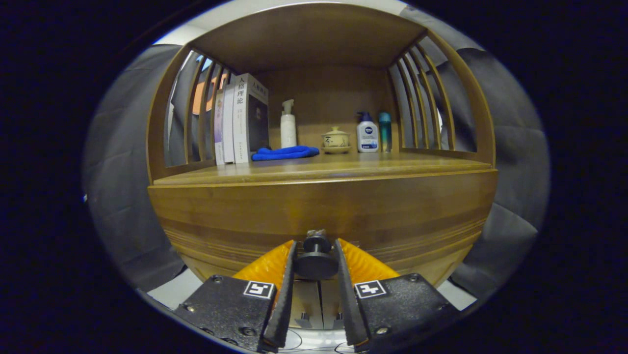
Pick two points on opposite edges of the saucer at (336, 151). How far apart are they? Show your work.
Physical size ≈ 7.0 cm
Edges: (323, 150), (350, 149)
Size in pixels = √((350 - 323)² + (150 - 149)²) = 27 px
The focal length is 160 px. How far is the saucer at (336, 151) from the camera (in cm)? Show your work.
Distance from the camera = focal length · physical size / size in pixels = 160 · 7.0 / 27 = 41.5 cm
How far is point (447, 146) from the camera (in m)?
0.233
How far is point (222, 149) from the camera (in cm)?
32.5
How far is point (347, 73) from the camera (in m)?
0.402
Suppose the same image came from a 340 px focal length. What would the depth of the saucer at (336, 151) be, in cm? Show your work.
Distance from the camera = focal length · physical size / size in pixels = 340 · 7.0 / 27 = 88.1 cm
